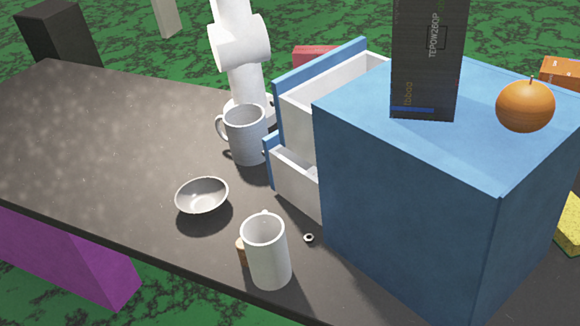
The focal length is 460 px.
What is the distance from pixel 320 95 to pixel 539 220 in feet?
1.211

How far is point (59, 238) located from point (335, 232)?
3.025 ft

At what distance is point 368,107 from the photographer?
59.2 centimetres

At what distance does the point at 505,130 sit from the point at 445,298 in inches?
8.92

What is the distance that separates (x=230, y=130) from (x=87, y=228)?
329 mm

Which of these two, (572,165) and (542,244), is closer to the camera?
(572,165)

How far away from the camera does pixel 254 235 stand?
2.387ft

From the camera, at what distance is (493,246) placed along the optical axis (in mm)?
497

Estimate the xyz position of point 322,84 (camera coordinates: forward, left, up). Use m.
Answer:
(0.749, -0.053, 0.127)

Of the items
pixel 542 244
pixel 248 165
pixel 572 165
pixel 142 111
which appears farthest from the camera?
pixel 142 111

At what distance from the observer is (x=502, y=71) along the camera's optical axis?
622 millimetres

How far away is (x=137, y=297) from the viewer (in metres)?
1.533

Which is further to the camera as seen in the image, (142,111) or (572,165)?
(142,111)

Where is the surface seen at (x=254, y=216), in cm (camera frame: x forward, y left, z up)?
(70.6, 5.4, -8.2)

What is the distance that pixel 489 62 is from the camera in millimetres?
2470

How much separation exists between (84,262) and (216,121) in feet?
2.199

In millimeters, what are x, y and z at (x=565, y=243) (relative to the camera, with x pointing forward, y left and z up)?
(707, -428, -125)

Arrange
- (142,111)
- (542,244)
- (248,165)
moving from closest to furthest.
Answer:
(542,244)
(248,165)
(142,111)

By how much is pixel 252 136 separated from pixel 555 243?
1.866 ft

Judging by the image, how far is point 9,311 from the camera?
1547 millimetres

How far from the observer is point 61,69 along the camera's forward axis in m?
1.446

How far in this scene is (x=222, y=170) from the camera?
0.972 meters
